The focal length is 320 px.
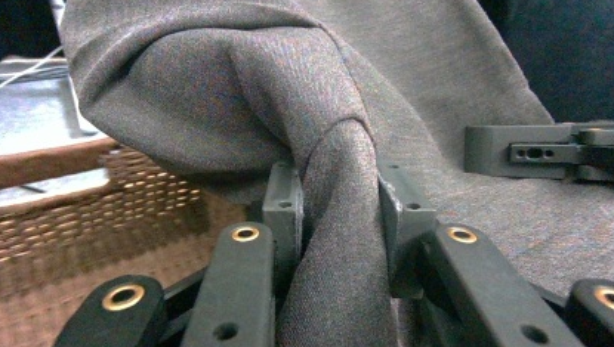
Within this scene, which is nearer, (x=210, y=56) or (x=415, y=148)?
(x=210, y=56)

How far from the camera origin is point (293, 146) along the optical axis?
8.9cm

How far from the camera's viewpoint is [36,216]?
27.8 centimetres

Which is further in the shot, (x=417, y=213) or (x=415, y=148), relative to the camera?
(x=415, y=148)

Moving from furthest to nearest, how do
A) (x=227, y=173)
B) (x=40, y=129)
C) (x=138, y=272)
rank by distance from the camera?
(x=40, y=129), (x=138, y=272), (x=227, y=173)

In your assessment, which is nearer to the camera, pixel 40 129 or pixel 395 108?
pixel 395 108

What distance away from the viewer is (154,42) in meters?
0.097

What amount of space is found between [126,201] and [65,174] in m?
0.066

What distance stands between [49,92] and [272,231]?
1934mm

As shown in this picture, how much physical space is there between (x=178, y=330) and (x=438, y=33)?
0.581 feet

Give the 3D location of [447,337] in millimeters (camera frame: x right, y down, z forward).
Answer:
(27, 32, 62)

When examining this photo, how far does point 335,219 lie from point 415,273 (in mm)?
23

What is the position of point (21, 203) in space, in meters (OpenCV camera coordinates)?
(-0.239, 0.025, 0.265)

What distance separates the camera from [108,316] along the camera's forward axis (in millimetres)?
53

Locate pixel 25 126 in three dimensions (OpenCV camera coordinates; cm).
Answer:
(-116.9, -19.7, 131.8)

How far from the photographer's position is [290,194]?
0.082 metres

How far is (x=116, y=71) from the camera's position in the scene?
0.315ft

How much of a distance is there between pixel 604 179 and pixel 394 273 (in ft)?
0.299

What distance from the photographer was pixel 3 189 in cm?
25.0

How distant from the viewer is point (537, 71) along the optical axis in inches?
40.26

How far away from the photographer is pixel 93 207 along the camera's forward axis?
12.00 inches

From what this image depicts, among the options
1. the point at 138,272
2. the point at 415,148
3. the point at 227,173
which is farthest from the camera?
the point at 138,272

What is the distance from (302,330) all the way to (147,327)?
30 mm
